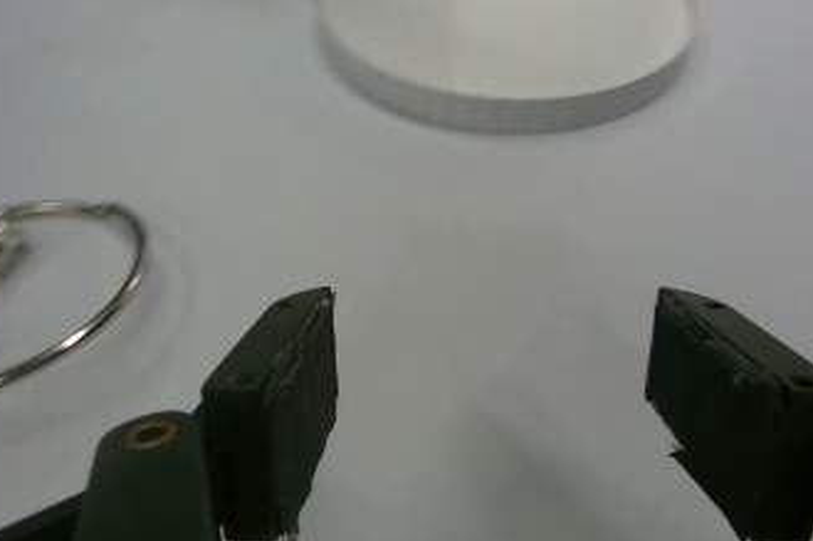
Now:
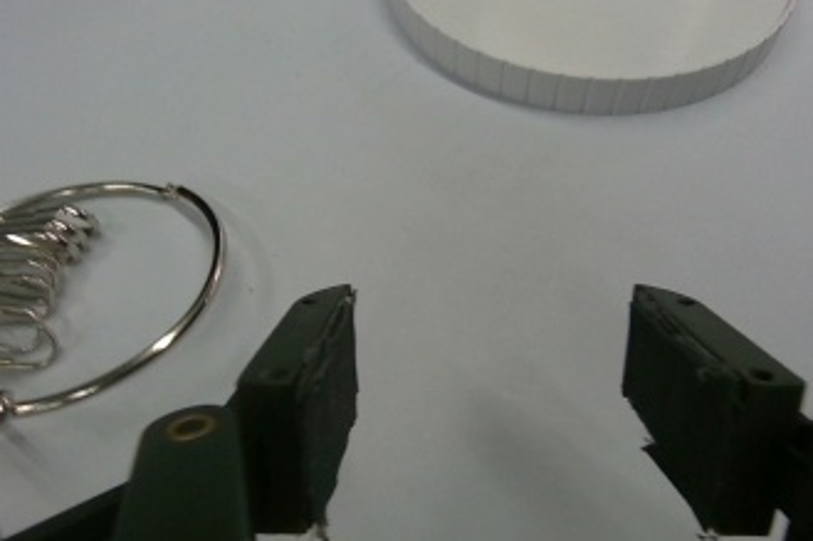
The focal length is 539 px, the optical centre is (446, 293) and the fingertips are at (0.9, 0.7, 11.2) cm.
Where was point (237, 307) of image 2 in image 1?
[159, 313]
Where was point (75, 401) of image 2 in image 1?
out of view
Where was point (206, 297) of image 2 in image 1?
[119, 302]
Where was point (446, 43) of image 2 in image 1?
[373, 74]
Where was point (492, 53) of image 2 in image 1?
[416, 80]
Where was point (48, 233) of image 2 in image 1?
out of view
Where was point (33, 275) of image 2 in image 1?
out of view
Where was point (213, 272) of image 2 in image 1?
[131, 280]
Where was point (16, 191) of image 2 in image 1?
out of view
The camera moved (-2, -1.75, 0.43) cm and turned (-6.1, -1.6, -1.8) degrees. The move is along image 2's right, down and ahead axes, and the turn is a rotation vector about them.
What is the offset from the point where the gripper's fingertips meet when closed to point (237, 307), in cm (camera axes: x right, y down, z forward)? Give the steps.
In image 1: (159, 313)
Lens distortion: small
With the camera's turn undone = (159, 313) rotated by (6.1, 1.6, 1.8) degrees = (178, 247)
Parallax in y = 247 − 307 = -60 px
Pixels from centre = 247 − 293 = -46 px
Depth = (focal length × move down − pixels from centre × move ahead) / parallax = (539 × (-1.75) − (-46) × 0.43) / (-60) = (-943.25 − (-19.78)) / (-60) = -923.47 / (-60) = 15.4 cm
Right of the camera = (x − centre x) × depth / focal length = (237 − 446) × 15.4 / 539 = -6.0 cm
Down from the camera = (y − centre y) × depth / focal length = (307 − 293) × 15.4 / 539 = 0.4 cm
From the fingertips = (right, down, depth) − fingertips = (-6.0, 0.4, 15.4) − (0.9, 0.7, 11.2) = (-6.9, -0.3, 4.2) cm
Between the fingers? no
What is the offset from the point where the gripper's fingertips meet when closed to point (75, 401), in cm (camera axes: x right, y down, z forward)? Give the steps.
In image 1: out of view, so can't triangulate
Estimated depth ≈ 13.8 cm
Right of the camera = (x − centre x) × depth / focal length = (75 − 446) × 13.8 / 539 = -9.5 cm
Down from the camera = (y − centre y) × depth / focal length = (401 − 293) × 13.8 / 539 = 2.8 cm
From the fingertips = (right, down, depth) − fingertips = (-9.5, 2.8, 13.8) − (0.9, 0.7, 11.2) = (-10.4, 2.1, 2.6) cm
Between the fingers? no
